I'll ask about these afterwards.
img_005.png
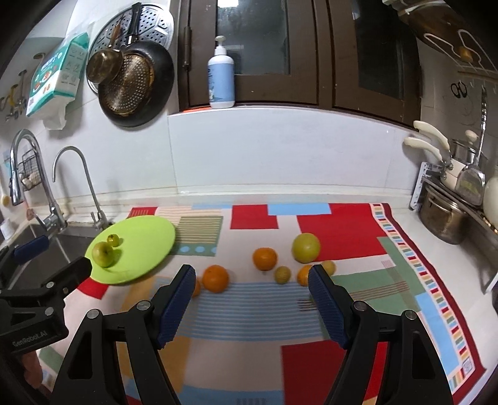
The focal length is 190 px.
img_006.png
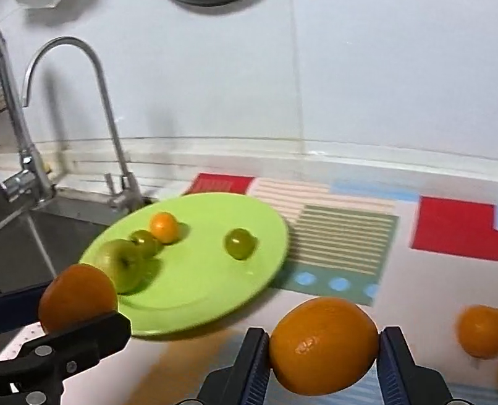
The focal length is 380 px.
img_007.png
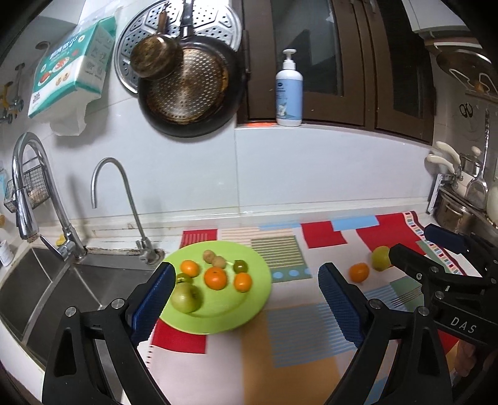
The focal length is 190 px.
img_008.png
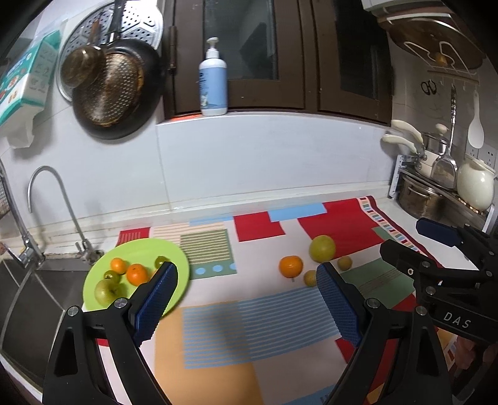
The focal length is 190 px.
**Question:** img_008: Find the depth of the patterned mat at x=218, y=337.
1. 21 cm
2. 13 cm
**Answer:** 1

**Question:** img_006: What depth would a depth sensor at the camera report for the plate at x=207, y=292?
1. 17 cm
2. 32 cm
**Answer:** 2

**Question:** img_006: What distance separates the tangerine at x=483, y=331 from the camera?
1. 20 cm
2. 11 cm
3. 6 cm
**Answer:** 1

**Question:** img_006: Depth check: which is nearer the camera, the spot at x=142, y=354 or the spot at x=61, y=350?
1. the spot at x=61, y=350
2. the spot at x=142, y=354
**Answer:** 1

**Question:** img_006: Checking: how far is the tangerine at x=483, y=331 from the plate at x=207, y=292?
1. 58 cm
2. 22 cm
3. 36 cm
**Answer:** 2

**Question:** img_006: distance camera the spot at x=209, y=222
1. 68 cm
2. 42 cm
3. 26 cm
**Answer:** 2

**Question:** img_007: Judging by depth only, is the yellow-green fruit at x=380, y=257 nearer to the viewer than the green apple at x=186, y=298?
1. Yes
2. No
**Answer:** 2

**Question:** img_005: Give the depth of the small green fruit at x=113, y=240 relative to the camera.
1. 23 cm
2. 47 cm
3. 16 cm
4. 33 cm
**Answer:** 4

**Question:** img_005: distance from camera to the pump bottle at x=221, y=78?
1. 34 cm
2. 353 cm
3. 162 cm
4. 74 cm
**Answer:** 1

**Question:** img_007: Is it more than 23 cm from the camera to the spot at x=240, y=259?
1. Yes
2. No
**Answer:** 1

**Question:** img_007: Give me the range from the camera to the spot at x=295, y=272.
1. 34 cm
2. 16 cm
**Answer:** 1

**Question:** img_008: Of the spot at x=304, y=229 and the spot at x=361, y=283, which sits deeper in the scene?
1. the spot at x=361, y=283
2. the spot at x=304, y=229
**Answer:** 2

